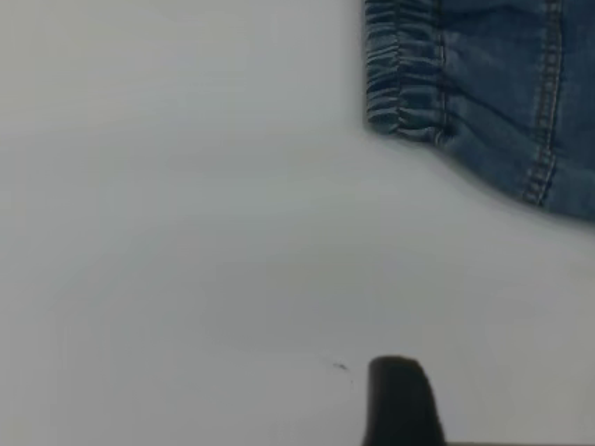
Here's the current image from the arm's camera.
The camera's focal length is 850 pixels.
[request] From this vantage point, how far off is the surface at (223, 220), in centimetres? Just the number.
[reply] 31.6
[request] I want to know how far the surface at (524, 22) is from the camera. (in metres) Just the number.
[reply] 0.339
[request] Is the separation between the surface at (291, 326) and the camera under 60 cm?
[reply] Yep
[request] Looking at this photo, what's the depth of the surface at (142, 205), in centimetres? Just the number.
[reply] 31.9
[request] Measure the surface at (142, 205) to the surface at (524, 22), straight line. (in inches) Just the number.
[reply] 6.5
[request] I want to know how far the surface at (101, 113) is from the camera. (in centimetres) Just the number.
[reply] 34.0
